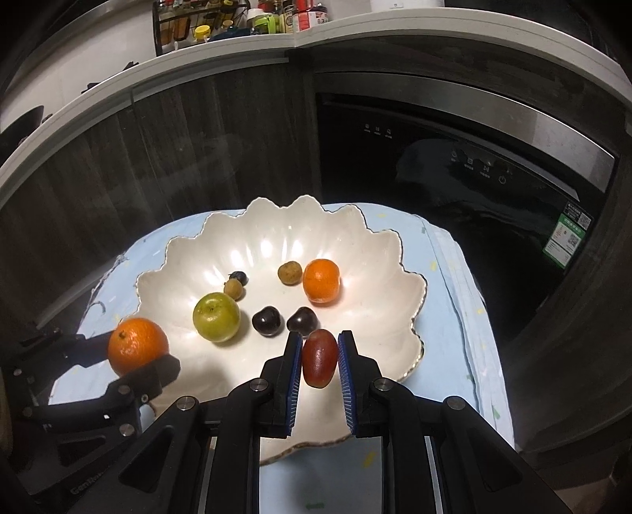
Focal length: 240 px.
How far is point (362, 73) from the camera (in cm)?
32.5
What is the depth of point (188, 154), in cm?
43.1
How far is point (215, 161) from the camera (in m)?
0.481
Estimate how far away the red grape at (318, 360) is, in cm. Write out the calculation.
Actual size ≈ 3.0 cm
Opposite edges: (312, 387), (326, 329)
Size in the image = √((326 - 312)² + (387 - 329)²) = 60 px
Distance = focal length × actual size / size in the image = 240 × 3.0 / 60 = 12.0 cm
